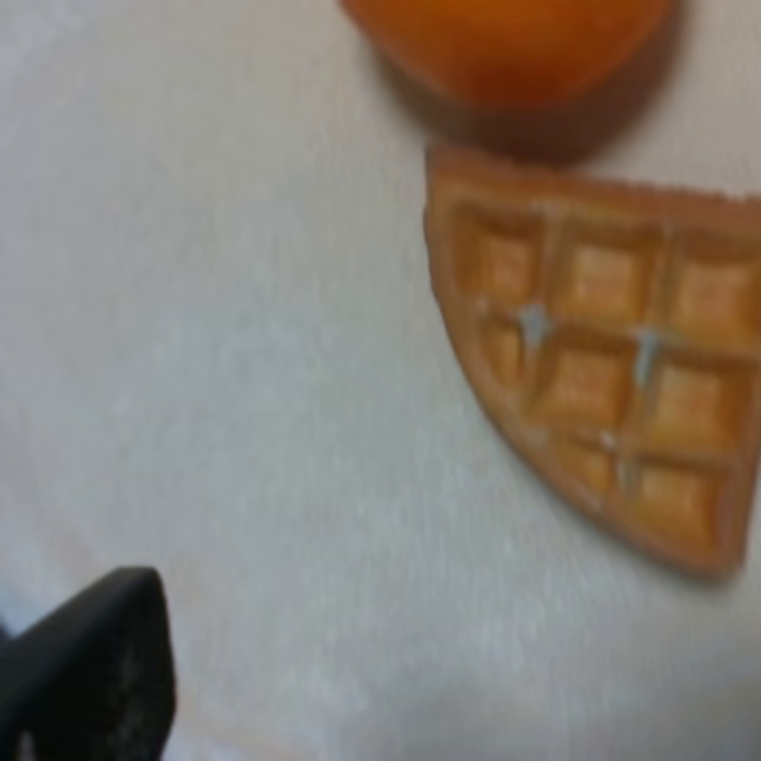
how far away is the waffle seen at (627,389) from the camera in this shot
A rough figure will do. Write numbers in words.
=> one hundred ninety-five millimetres
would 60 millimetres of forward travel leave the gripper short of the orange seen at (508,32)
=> yes
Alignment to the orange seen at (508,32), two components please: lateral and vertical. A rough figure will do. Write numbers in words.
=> left by one millimetre; up by sixty-five millimetres
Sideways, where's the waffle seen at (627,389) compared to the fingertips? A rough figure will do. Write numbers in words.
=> right by twenty-three millimetres
